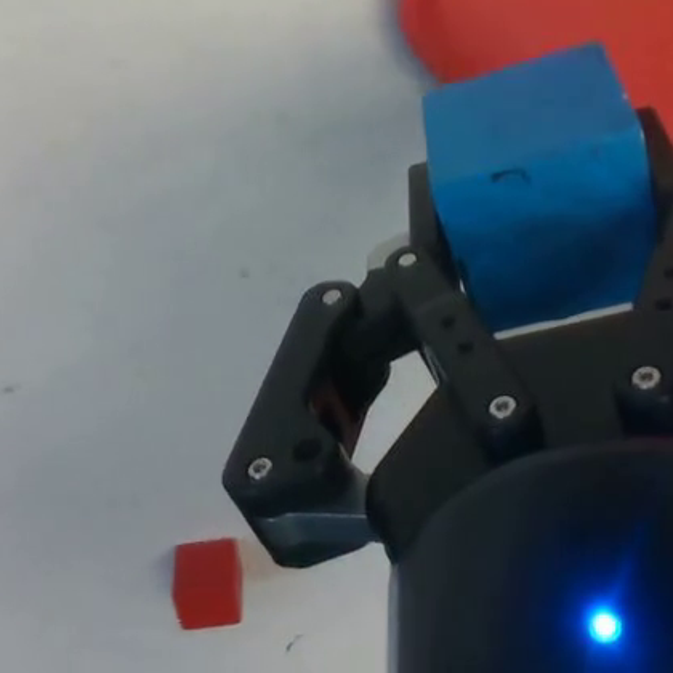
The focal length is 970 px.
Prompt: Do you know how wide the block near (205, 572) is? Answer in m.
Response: 0.033 m

